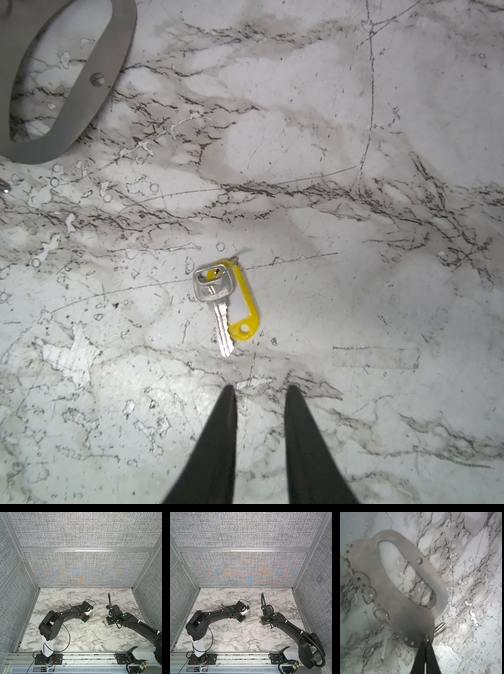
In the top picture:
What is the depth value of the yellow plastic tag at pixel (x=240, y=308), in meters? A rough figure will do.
Estimated at 0.18 meters.
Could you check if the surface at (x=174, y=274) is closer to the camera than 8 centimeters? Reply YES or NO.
NO
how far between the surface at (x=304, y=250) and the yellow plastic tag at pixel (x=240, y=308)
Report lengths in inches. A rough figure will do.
Best guess: 2 inches.
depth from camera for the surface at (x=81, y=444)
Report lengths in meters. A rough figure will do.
Depth: 0.18 meters.
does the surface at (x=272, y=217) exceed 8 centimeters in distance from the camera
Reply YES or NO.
YES
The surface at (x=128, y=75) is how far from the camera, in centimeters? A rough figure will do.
18 centimeters, roughly.
